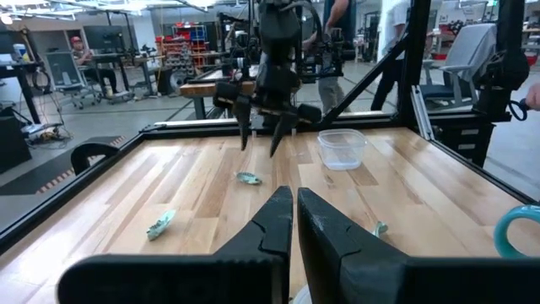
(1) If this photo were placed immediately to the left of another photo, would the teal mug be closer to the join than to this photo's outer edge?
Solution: Yes.
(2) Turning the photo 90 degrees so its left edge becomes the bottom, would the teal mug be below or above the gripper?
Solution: Above.
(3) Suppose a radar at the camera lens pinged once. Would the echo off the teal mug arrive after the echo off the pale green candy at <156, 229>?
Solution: No.
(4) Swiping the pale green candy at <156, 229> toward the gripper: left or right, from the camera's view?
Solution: Right.
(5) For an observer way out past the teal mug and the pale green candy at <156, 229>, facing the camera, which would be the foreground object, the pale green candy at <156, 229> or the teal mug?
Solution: The pale green candy.
